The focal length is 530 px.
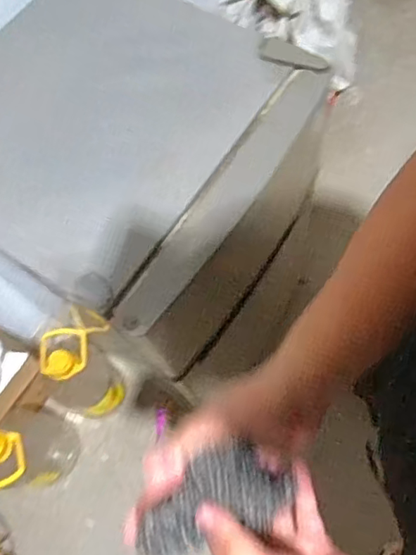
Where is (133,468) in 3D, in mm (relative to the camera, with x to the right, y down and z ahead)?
(-180, 471, 1407)

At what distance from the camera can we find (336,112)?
1619mm

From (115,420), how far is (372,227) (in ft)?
3.83

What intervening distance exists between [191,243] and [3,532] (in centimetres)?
106.9

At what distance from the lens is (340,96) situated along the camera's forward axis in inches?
64.30

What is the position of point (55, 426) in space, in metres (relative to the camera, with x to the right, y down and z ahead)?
(-0.389, 0.379, 1.464)

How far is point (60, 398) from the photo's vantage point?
1288 mm

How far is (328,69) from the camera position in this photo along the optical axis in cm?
70.9

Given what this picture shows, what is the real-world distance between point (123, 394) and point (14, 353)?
282 millimetres

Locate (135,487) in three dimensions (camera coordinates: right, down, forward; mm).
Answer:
(-176, 525, 1422)

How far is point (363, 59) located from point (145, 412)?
129.7cm

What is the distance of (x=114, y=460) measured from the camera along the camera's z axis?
4.691 ft

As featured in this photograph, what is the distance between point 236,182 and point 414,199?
0.33m

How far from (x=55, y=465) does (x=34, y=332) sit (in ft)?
1.12

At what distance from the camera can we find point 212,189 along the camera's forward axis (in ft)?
2.23

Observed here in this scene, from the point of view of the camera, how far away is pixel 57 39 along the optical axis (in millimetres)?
849

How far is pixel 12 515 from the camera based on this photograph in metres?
1.39

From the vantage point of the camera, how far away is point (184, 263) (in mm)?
643
